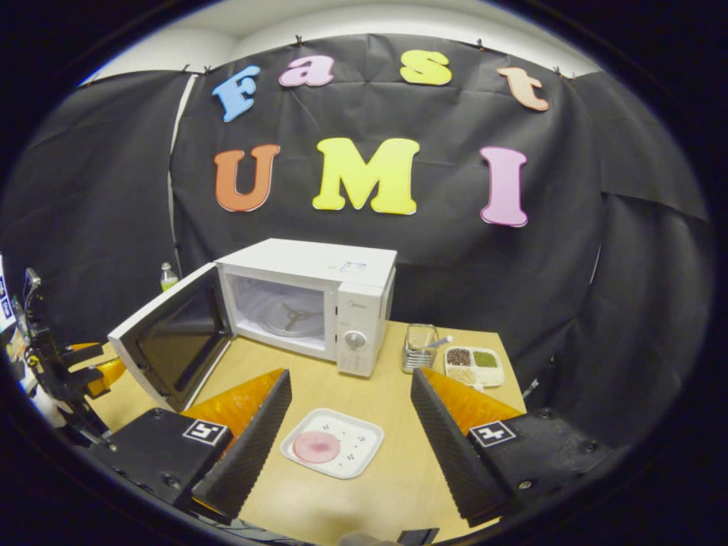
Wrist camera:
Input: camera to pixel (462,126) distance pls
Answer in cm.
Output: Close to 63.3 centimetres.
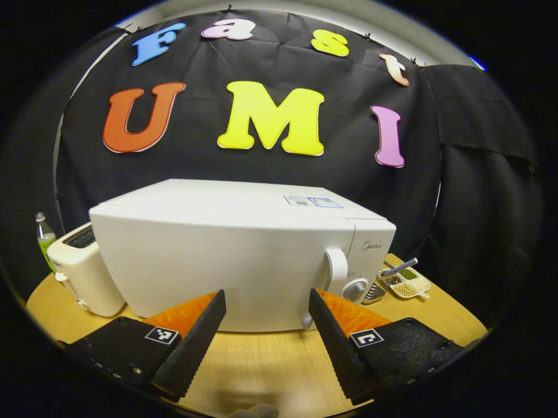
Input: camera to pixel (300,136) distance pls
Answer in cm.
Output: Close to 54.0 centimetres.
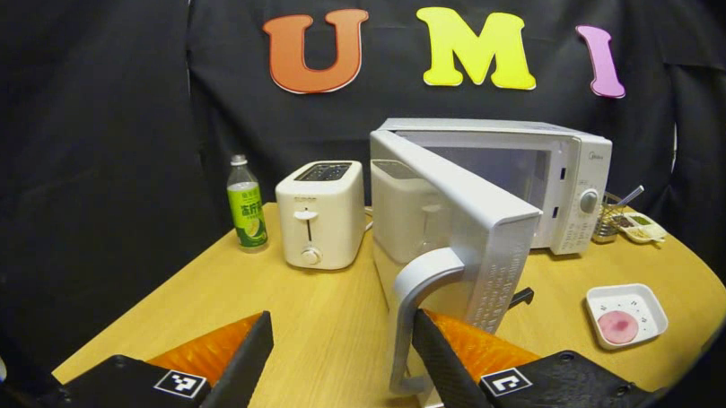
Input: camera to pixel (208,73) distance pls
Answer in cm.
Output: Close to 64.6 centimetres.
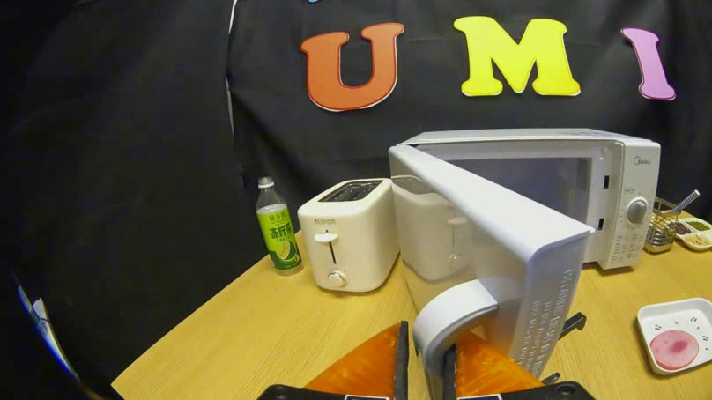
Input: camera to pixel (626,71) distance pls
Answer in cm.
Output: Close to 42.5 centimetres.
